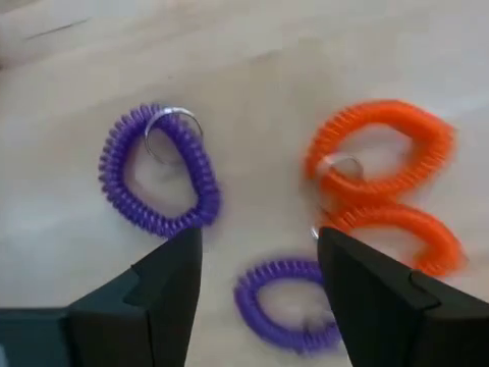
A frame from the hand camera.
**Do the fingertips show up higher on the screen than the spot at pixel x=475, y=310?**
Yes

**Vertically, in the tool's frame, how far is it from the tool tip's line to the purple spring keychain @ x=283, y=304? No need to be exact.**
Down: 5 centimetres

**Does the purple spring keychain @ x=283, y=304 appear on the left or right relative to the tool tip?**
Right

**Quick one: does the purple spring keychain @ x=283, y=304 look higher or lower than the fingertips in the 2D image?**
Lower

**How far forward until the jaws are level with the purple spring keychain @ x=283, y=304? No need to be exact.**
Approximately 3 centimetres

